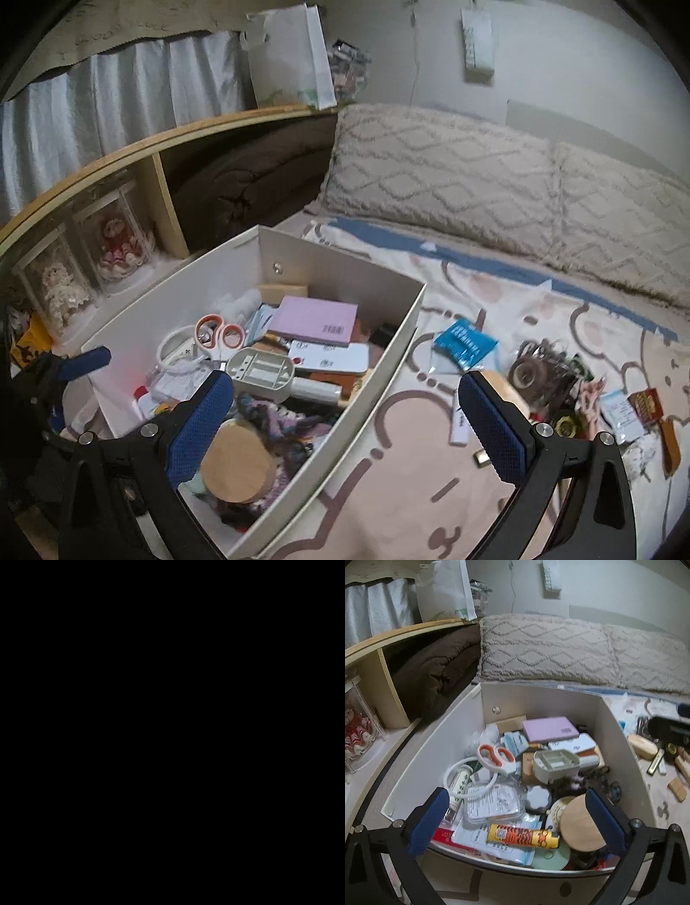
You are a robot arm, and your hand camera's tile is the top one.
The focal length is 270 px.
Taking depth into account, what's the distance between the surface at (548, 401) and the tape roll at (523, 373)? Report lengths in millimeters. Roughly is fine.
49 millimeters.
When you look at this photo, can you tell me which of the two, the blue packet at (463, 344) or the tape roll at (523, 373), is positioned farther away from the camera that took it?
The blue packet.
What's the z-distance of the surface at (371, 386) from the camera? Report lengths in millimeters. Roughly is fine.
200 millimeters.
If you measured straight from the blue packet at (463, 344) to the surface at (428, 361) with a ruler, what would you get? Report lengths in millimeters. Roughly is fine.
52 millimeters.
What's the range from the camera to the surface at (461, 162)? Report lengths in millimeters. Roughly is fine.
562 millimeters.
